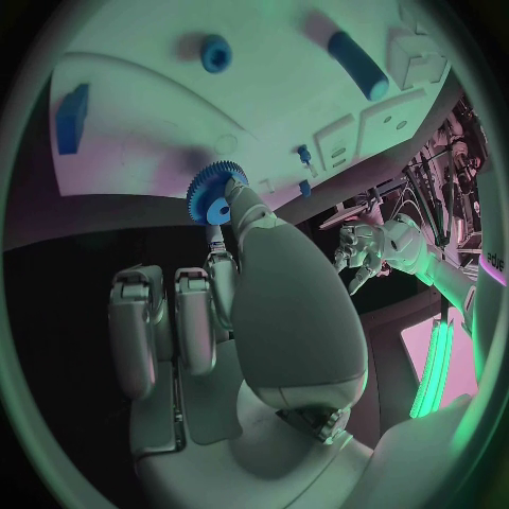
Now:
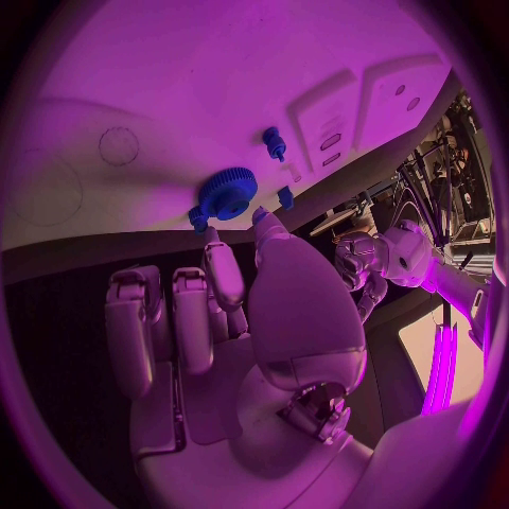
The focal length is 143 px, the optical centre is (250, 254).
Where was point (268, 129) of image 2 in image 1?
[301, 146]
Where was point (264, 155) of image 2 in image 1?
[296, 160]
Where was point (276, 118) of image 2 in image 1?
[306, 140]
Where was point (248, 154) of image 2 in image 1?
[287, 158]
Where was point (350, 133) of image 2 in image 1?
[352, 146]
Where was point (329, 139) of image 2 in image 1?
[337, 151]
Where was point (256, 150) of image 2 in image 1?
[291, 156]
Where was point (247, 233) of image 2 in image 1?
hidden
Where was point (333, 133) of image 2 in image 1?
[340, 147]
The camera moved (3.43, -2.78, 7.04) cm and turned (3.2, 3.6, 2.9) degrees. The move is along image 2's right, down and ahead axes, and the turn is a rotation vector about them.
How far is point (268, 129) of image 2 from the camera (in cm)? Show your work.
In image 1: (301, 146)
Lens distortion: too large to triangulate
Depth by eye: about 8.8 cm
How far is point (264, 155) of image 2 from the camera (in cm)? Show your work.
In image 1: (296, 160)
Lens distortion: too large to triangulate
Depth by eye: about 11.4 cm
